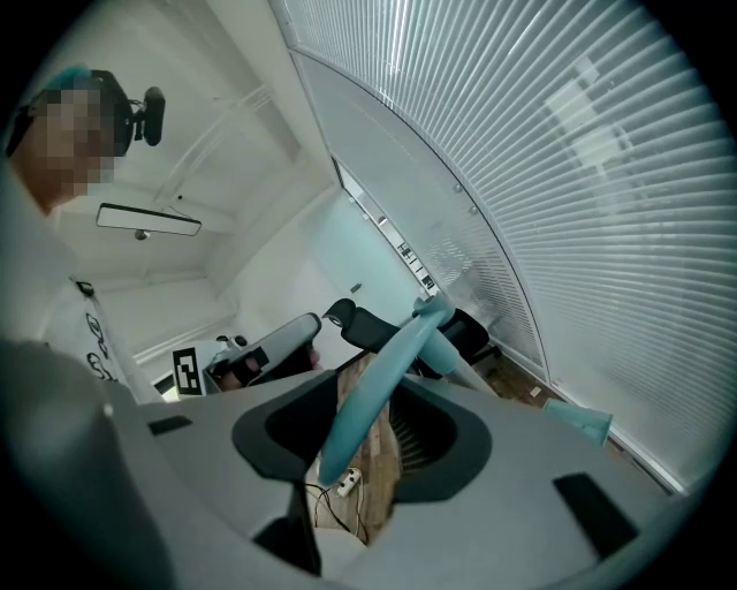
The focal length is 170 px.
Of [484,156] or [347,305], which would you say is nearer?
[484,156]

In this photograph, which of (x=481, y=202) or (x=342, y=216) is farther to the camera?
(x=342, y=216)

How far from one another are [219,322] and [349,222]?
2813mm

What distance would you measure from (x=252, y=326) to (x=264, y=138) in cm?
307.0

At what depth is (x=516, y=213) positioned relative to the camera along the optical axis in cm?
41.1

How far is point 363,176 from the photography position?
4.512 feet

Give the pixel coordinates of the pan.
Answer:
(576, 421)

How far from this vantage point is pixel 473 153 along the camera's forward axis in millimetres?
393

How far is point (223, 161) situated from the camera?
65.55 inches

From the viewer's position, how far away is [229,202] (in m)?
2.299

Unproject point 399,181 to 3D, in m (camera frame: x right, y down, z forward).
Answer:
(0.184, -0.627, 0.932)

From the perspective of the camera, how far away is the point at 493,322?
40.90 inches

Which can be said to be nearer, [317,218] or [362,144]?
[362,144]

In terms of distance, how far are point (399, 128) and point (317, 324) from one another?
811mm

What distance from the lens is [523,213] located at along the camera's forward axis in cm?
38.5

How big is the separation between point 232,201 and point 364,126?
2.836 meters

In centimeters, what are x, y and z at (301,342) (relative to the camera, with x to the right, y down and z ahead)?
(-7.0, 5.8, 17.1)

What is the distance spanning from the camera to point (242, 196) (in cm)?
242.3
